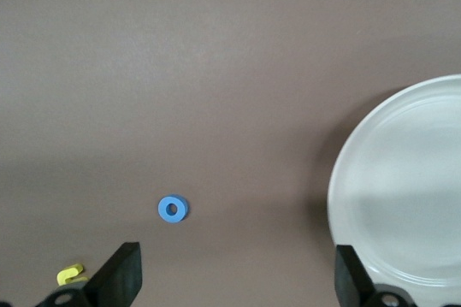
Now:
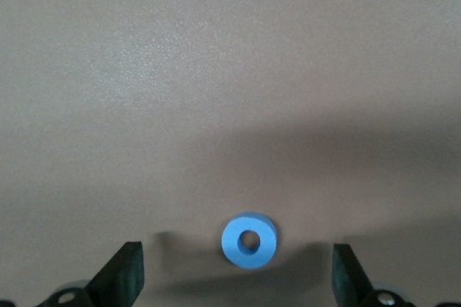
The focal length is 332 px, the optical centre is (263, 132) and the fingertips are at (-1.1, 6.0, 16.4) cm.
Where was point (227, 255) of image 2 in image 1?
[160, 214]
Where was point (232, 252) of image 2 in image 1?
[163, 213]
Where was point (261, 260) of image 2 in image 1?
[176, 218]
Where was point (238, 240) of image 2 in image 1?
[166, 207]
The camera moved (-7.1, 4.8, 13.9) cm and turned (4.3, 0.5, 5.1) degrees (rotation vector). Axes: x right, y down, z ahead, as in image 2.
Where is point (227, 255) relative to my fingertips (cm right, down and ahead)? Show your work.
Match in image 1: (160, 214)
Lens distortion: small
Without the rotation = (160, 214) rotated by (-4.3, -0.5, -5.1) degrees = (163, 251)
Disparity in x = 163 - 227 = -64 px
Pixels from centre = 163 - 263 = -100 px
Depth = (focal length * move right - pixels from centre * move ahead) / disparity = (332 * (-7.1) - (-100) * 13.9) / (-64) = (-2357.2 - (-1390)) / (-64) = -967.2 / (-64) = 15.1 cm
Right of the camera = (x - centre x) * depth / focal length = (227 - 263) * 15.1 / 332 = -1.6 cm
Down from the camera = (y - centre y) * depth / focal length = (255 - 132) * 15.1 / 332 = 5.6 cm
From the fingertips = (right, down, depth) - fingertips = (-1.6, 5.6, 15.1) - (-1.1, 6.0, 16.4) = (-0.5, -0.4, -1.3) cm
If I closed now, would that point be between the fingertips? yes
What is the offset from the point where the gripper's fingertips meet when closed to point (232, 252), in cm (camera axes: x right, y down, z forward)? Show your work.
Match in image 1: (163, 213)
Lens distortion: small
Without the rotation = (163, 213) rotated by (-4.3, -0.5, -5.1) degrees = (166, 249)
Disparity in x = 166 - 232 = -66 px
Pixels from centre = 166 - 263 = -97 px
Depth = (focal length * move right - pixels from centre * move ahead) / disparity = (332 * (-7.1) - (-97) * 13.9) / (-66) = (-2357.2 - (-1348.3)) / (-66) = -1008.9 / (-66) = 15.3 cm
Right of the camera = (x - centre x) * depth / focal length = (232 - 263) * 15.3 / 332 = -1.4 cm
Down from the camera = (y - centre y) * depth / focal length = (252 - 132) * 15.3 / 332 = 5.5 cm
From the fingertips = (right, down, depth) - fingertips = (-1.4, 5.5, 15.3) - (-1.1, 6.0, 16.4) = (-0.3, -0.5, -1.1) cm
If I closed now, would that point be between the fingertips? yes
